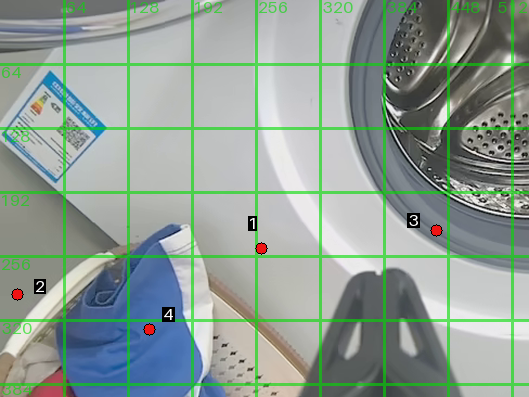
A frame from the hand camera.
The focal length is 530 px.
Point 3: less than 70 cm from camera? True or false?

True.

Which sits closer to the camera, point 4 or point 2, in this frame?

point 4

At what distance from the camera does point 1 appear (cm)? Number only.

57.8

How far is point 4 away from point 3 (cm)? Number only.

28.2

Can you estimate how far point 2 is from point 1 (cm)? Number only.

23.7

